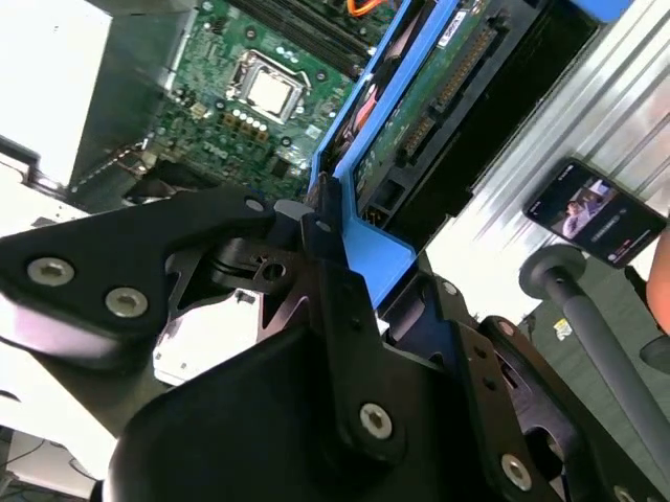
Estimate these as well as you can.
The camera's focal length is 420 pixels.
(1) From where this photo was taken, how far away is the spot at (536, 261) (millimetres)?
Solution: 514 millimetres
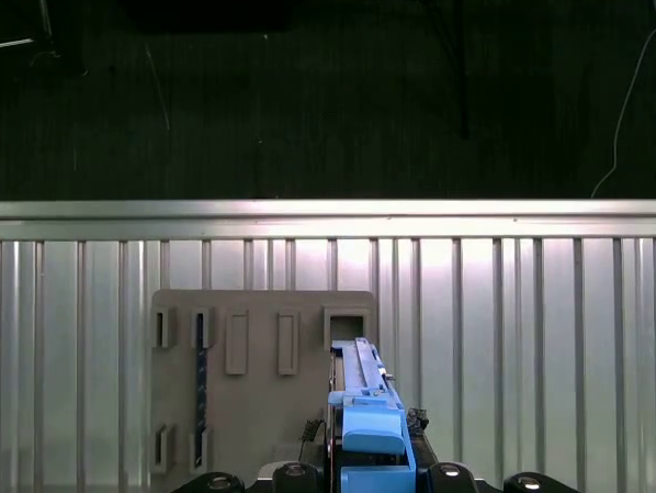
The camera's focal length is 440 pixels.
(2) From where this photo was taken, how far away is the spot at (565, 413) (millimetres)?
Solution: 405 millimetres
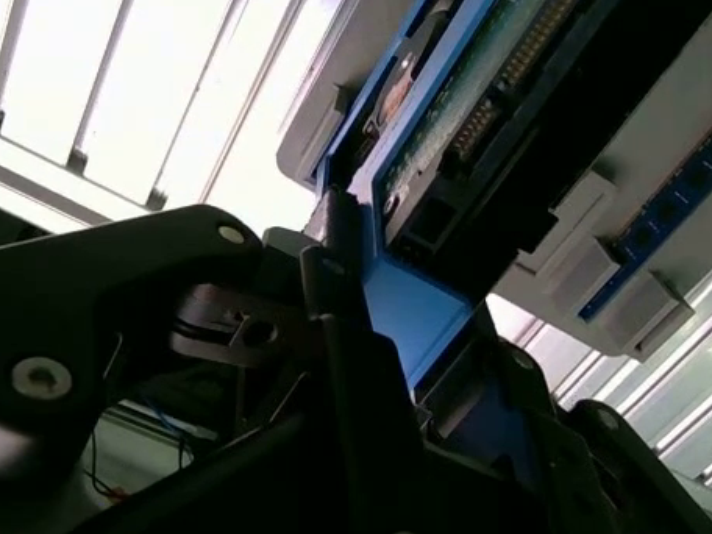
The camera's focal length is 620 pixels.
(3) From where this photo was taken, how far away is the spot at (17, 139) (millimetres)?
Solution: 286 millimetres
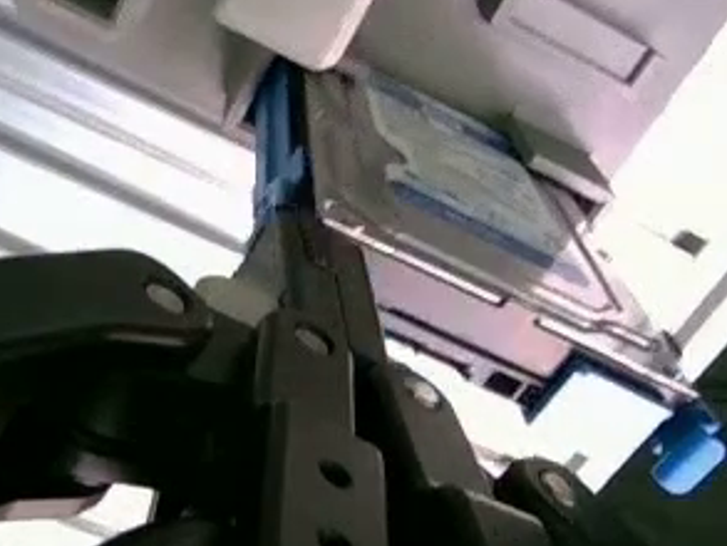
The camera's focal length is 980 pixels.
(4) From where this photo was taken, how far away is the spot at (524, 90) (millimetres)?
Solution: 352 millimetres
